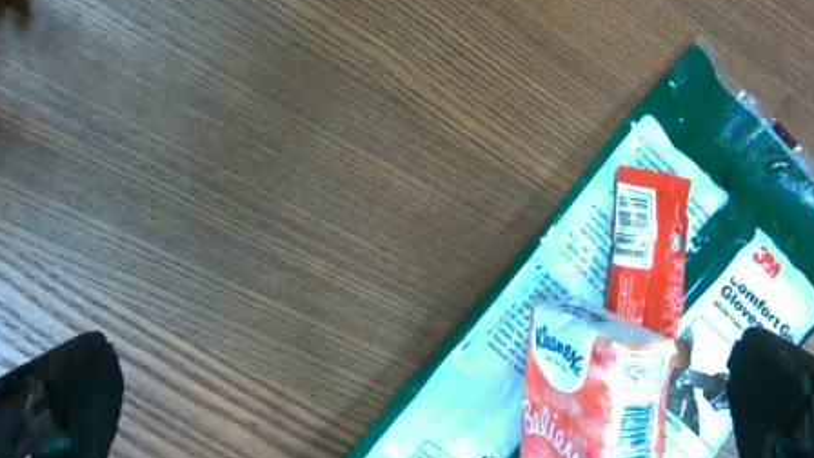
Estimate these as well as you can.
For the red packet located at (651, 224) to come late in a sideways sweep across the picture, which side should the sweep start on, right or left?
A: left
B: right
A
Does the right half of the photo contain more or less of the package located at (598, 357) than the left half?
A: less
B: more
B
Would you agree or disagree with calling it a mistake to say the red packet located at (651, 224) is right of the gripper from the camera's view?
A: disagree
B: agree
A
